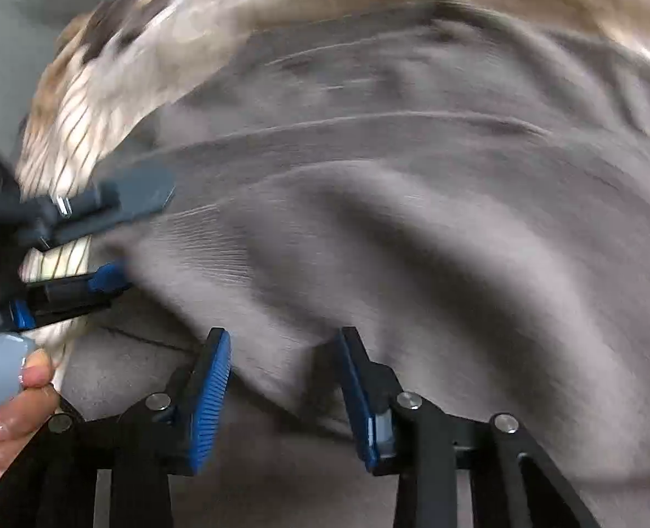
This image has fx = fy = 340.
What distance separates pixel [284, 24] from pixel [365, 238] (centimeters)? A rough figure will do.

Approximately 15 cm

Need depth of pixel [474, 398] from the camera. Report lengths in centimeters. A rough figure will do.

Approximately 10 cm

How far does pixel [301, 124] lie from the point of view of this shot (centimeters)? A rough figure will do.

Approximately 16 cm

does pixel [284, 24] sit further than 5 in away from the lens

Yes

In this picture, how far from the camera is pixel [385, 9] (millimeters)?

Approximately 143 mm

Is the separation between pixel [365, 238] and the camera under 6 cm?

No

